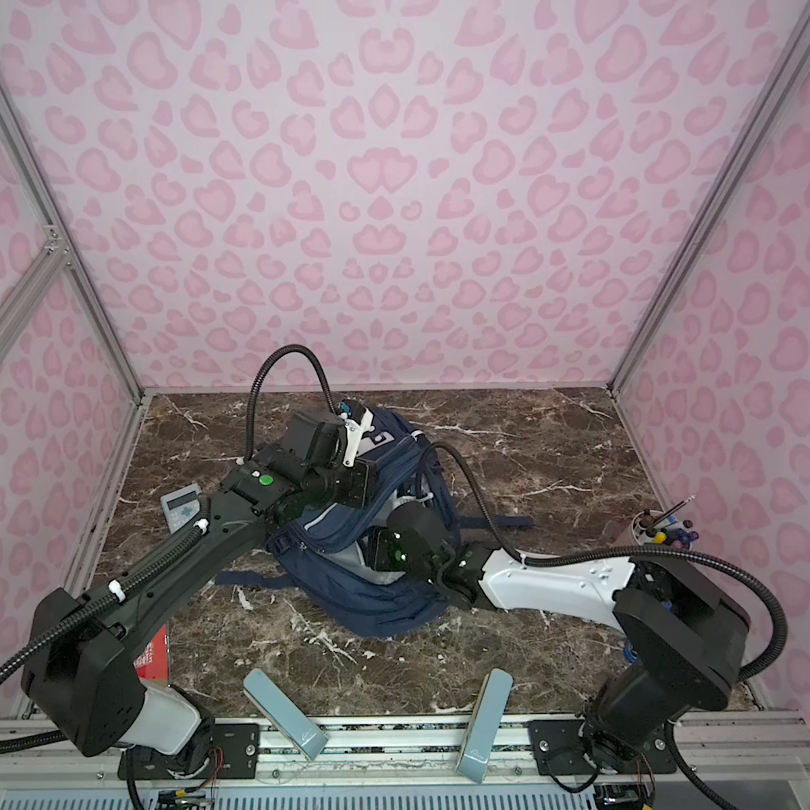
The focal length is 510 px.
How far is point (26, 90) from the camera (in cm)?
78.7
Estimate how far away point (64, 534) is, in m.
0.99
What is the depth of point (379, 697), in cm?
79.8
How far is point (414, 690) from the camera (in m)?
0.81
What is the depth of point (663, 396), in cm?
111.3
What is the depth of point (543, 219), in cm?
95.5
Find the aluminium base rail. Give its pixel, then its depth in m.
(416, 765), 0.736 m
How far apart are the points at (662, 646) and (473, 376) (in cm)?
87.5
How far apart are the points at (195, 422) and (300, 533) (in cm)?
49.8
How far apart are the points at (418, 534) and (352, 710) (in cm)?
33.4
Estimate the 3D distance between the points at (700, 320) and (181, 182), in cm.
101.5
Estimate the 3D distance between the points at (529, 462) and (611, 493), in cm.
17.1
